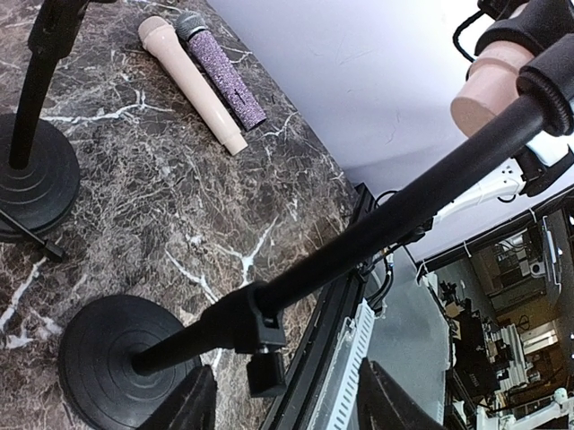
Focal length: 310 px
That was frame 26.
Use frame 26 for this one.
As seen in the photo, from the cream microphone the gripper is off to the right.
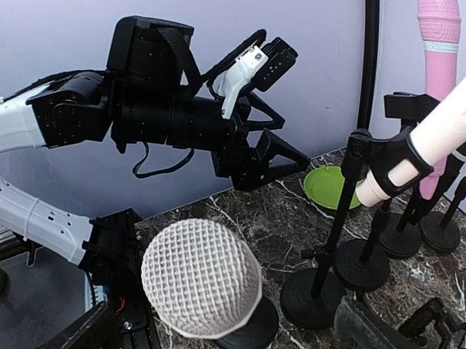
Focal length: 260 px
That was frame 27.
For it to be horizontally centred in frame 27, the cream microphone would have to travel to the left.
